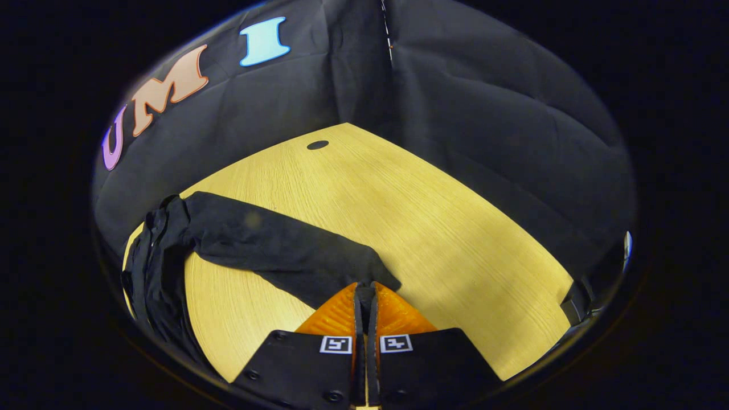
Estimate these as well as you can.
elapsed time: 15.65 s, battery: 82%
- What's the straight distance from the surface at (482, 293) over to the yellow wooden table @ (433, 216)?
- 4.6 in
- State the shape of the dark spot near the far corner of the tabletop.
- Oval
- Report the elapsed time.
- 15.65 s
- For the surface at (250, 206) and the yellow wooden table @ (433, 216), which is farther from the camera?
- the surface at (250, 206)
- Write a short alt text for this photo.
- A fisheye view of a gripper over a wooden table with dark fabric lying on it.
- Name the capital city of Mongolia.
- Ulaanbaatar
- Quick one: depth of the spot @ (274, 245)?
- 7.9 in
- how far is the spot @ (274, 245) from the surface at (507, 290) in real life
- 10.2 in
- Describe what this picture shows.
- A gripper with orange fingers reaches over a light wooden table with a dark garment on it, in front of black cloth with colourful letters.
